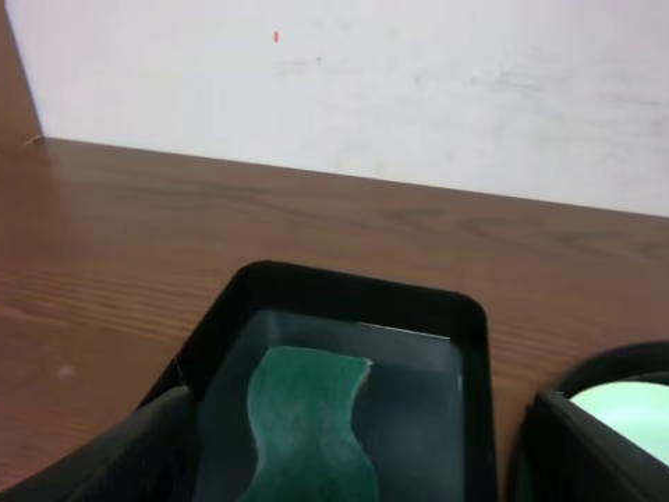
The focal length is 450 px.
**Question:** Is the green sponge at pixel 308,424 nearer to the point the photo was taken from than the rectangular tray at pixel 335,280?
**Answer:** yes

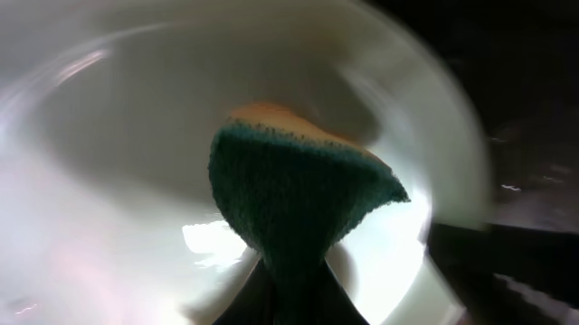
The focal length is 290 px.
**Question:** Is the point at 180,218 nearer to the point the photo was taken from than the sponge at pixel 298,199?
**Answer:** no

